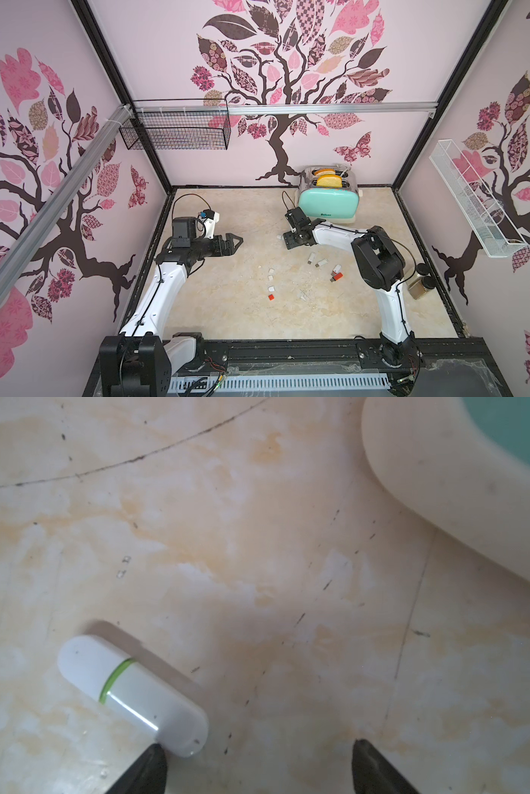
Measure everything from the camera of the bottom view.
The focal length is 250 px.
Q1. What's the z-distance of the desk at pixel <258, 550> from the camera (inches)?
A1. Roughly 4.0 in from the viewpoint.

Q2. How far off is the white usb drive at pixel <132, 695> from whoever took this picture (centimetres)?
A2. I'd estimate 9.3 cm.

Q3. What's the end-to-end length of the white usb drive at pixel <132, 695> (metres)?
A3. Probably 0.063 m.

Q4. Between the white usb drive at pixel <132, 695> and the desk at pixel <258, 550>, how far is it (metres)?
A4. Around 0.070 m.

